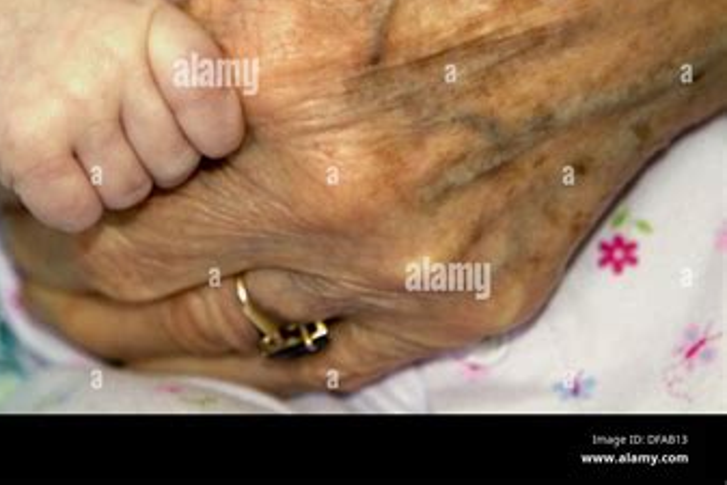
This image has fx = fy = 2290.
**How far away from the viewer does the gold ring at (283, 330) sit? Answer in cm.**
Roughly 41.8 centimeters.

